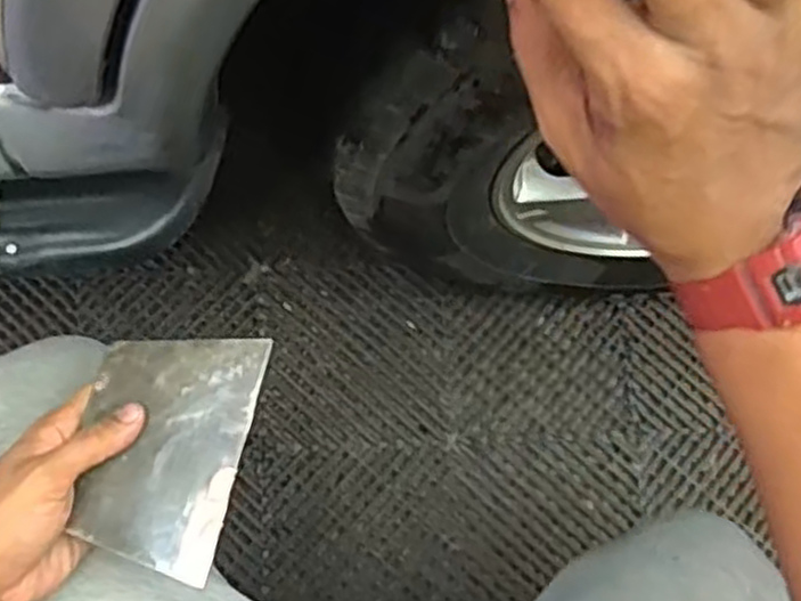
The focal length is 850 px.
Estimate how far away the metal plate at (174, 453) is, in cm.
49.2
